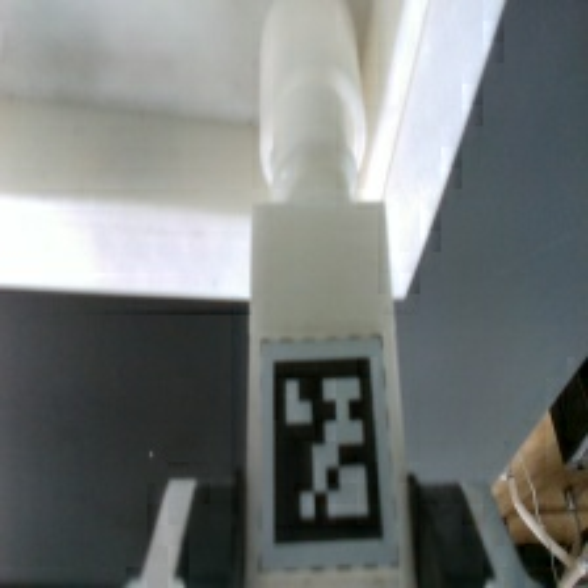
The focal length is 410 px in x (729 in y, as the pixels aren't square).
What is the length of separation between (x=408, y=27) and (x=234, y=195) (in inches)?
2.52

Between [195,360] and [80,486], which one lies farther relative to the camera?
[80,486]

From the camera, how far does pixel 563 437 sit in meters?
1.03

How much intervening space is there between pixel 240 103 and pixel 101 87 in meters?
0.05

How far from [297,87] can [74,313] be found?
15.6cm

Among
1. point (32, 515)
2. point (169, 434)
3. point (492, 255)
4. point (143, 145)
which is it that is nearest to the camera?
point (143, 145)

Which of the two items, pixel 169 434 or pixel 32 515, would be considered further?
pixel 32 515

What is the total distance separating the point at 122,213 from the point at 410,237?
0.10 metres

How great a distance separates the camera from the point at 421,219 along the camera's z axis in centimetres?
14.8

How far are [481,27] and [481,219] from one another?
0.09 meters

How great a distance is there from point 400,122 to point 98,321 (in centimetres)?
16.0

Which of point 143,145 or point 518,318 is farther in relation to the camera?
point 518,318

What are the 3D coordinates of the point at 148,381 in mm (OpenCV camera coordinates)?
(-86, 30, 238)

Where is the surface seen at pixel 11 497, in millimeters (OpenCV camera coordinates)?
(-202, 82, 292)

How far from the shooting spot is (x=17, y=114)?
143 millimetres

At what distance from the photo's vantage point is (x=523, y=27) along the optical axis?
15.0 centimetres

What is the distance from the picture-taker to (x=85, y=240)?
143 millimetres

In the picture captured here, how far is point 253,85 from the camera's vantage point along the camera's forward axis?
15.2 centimetres

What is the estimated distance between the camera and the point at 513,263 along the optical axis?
0.21 m

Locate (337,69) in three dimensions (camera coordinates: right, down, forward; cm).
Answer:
(1.0, -3.0, 10.2)

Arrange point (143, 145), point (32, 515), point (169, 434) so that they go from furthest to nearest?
point (32, 515) → point (169, 434) → point (143, 145)

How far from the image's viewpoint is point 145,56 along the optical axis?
144 mm

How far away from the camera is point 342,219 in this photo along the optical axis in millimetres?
88
